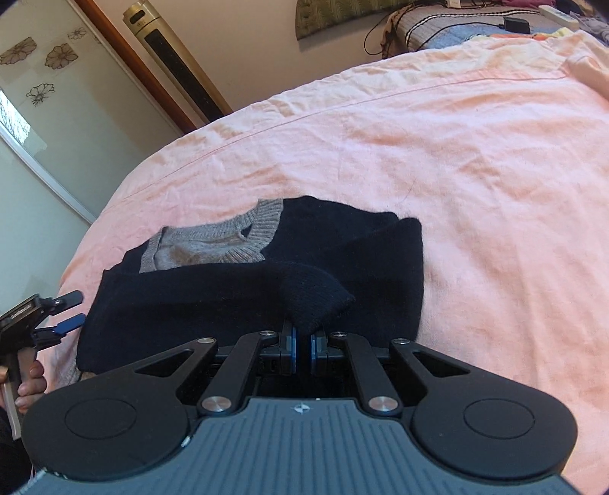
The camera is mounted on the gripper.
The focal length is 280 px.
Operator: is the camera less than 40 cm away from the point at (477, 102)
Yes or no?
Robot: Yes
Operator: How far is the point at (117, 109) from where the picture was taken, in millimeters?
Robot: Around 970 mm
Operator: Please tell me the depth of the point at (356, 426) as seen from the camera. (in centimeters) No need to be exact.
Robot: Around 5 cm
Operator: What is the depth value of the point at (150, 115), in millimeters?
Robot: Around 1160 mm
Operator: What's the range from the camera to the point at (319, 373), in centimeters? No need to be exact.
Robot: Around 10 cm
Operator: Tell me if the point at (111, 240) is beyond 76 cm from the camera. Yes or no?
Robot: No
